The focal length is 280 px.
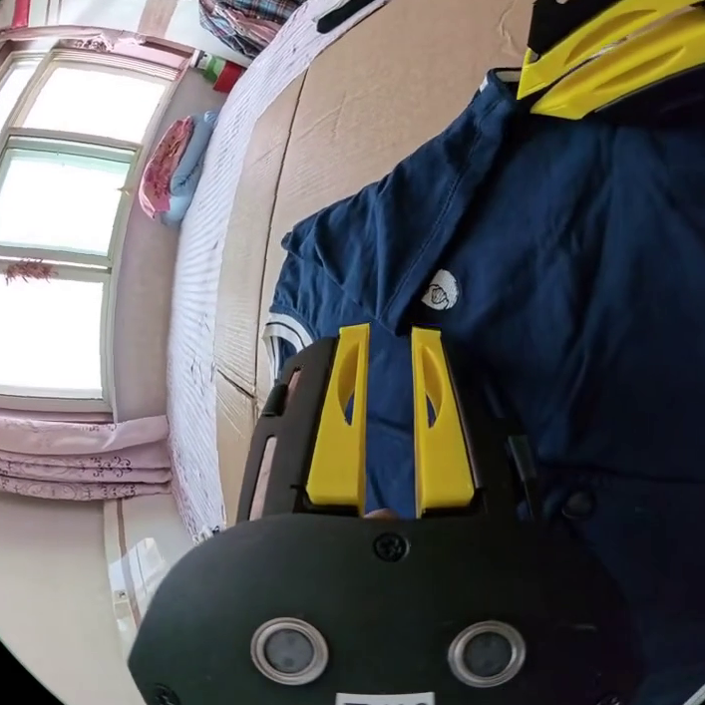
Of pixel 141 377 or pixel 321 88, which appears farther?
pixel 141 377

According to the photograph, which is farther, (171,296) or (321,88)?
(171,296)

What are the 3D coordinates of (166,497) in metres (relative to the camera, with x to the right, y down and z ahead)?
(-1.844, 1.426, 2.224)

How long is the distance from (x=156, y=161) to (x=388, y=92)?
225.9cm

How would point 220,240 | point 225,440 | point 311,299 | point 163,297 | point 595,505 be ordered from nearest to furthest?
point 595,505 → point 311,299 → point 225,440 → point 220,240 → point 163,297

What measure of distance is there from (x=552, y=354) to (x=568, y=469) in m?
0.082

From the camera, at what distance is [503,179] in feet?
0.593

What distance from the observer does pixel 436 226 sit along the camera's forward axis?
0.229 meters

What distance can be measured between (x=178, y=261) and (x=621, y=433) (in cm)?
250.1

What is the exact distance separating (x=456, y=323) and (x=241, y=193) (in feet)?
2.596

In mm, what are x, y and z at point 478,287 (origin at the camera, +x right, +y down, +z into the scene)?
(101, -52, 207)

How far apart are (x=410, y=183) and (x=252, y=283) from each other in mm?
457

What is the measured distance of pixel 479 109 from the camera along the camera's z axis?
167 mm

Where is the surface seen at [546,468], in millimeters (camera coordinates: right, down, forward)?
(133, 84, 157)

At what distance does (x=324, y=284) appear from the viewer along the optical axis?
14.77 inches

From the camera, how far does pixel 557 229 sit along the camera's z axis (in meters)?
0.152

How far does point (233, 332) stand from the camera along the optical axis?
0.690m

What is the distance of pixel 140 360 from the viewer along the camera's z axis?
2.164 metres

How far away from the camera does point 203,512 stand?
49.56 inches

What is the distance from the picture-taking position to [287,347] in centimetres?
45.2

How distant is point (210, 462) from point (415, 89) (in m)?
1.321

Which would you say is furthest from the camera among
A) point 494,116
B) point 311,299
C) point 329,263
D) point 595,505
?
point 311,299
